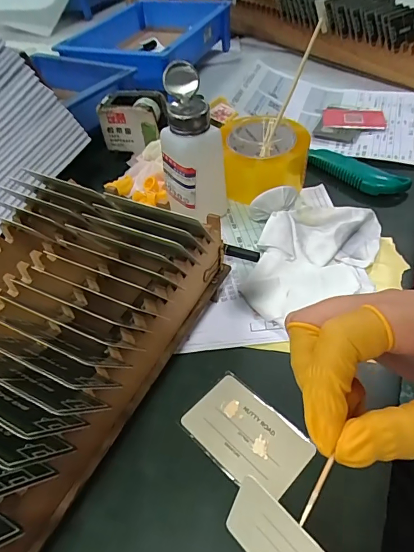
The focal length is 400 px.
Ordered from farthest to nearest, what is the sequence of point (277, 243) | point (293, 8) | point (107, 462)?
point (293, 8), point (277, 243), point (107, 462)

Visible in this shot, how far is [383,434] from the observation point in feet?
0.49

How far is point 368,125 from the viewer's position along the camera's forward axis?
54.7 centimetres

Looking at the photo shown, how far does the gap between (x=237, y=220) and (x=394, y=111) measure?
0.33 m

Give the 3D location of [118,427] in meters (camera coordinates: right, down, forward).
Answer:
(-0.061, 0.104, 0.274)

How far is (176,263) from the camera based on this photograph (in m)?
0.30

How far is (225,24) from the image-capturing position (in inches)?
28.48

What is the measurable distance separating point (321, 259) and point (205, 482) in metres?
0.23

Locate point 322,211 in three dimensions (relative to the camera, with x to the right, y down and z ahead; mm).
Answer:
(124, -69, 425)

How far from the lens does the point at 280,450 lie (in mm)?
274

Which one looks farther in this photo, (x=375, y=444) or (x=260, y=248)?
(x=260, y=248)

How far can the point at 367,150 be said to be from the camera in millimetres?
517

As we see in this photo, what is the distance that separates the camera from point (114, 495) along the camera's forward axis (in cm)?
25.9

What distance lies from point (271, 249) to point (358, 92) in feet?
1.29

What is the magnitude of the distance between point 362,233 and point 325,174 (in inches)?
4.57

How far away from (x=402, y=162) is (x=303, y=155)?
14.4 cm

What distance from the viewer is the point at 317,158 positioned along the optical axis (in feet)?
1.65

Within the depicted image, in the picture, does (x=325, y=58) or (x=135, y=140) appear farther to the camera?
(x=325, y=58)

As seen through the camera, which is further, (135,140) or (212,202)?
(135,140)

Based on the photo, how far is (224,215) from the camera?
458mm

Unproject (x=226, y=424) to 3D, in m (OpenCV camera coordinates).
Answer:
(0.014, 0.108, 0.289)

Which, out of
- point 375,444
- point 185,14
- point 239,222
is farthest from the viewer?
point 185,14

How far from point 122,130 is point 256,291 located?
0.943 ft
